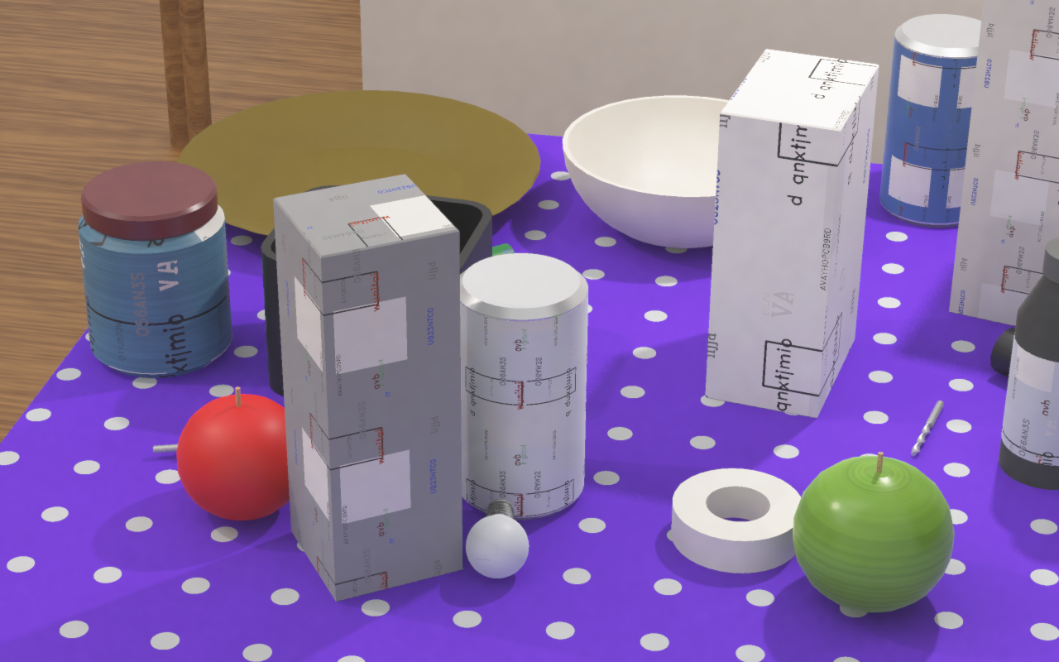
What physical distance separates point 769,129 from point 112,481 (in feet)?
1.266

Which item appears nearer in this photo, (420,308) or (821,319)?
(420,308)

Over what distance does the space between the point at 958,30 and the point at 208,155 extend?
48.9 cm

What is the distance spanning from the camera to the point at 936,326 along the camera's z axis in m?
1.312

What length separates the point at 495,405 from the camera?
1098 mm

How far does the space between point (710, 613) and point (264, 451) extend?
0.231 metres

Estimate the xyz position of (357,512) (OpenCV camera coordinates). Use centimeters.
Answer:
(-8.1, 8.5, 105.1)

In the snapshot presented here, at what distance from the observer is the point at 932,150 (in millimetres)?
1396

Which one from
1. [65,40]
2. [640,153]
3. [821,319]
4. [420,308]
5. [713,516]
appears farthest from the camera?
[65,40]

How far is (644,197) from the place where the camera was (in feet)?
4.396

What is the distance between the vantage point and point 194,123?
258.5cm

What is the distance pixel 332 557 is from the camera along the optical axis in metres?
1.060

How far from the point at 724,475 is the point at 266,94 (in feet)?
6.973

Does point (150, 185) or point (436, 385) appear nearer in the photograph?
point (436, 385)

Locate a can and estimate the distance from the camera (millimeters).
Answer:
[929,118], 1387 millimeters

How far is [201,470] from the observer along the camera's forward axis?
109.9 centimetres

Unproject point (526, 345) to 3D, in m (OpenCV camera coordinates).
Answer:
(-0.001, 0.007, 1.079)

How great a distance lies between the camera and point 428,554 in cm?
108.1
